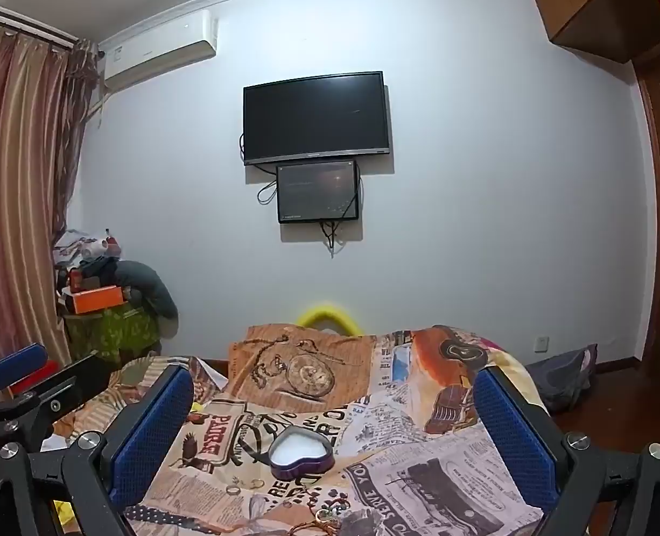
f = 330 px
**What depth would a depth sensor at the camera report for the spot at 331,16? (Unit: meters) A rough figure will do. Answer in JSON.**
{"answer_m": 1.5}

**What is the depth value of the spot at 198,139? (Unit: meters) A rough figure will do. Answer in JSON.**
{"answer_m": 1.7}

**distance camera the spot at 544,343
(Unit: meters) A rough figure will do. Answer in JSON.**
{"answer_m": 1.6}

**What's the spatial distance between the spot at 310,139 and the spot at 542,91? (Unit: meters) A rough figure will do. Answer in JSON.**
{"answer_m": 1.3}

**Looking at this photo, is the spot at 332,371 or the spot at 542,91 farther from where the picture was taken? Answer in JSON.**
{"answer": "spot at 542,91"}

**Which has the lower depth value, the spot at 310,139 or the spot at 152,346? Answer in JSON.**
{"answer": "spot at 310,139"}

